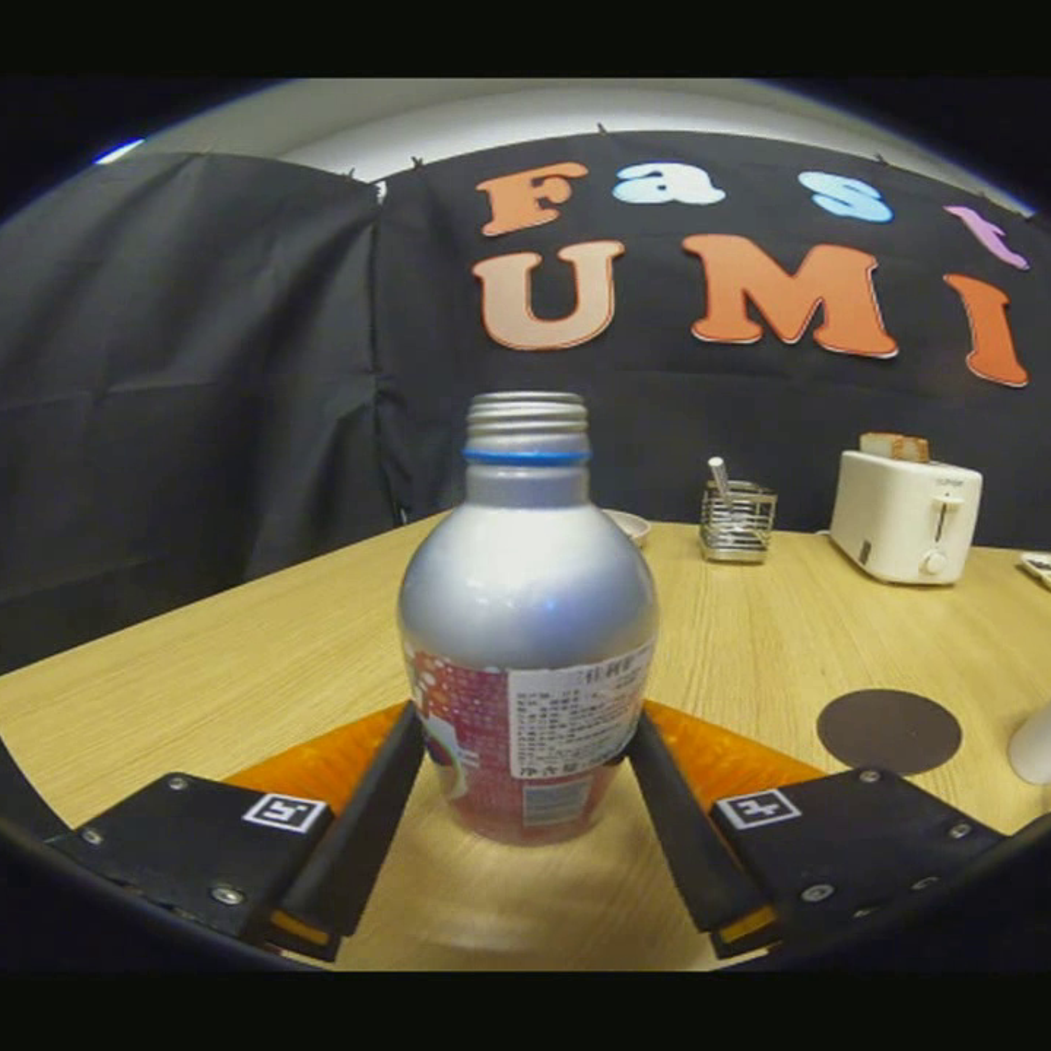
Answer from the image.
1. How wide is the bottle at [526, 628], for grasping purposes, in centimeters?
6.5cm.
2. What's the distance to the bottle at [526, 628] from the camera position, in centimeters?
10.2cm.
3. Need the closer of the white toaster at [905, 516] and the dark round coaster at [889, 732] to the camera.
The dark round coaster.
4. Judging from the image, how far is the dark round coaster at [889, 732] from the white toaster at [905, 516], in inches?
12.4in.
